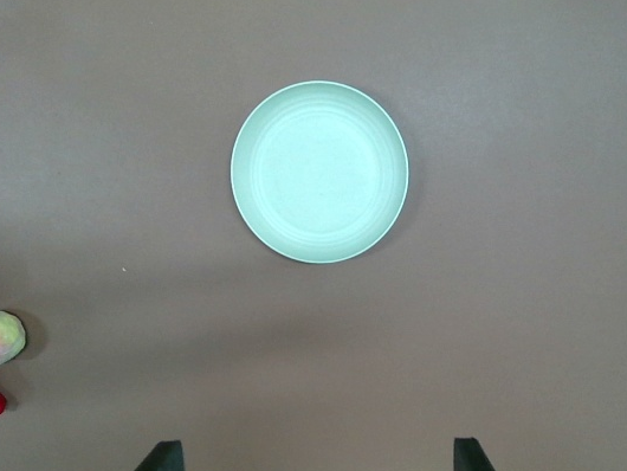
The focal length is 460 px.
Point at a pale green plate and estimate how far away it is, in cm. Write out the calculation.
Pixel: (318, 173)
Endpoints: (255, 108), (383, 236)
Apparent span = √((383 - 255)² + (236 - 108)²) = 181 px
True span ≈ 22.9 cm
Distance = focal length · true span / apparent span = 460 · 22.9 / 181 = 58.2 cm
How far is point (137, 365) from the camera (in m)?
0.666
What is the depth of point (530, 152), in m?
0.590
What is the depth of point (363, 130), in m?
0.586
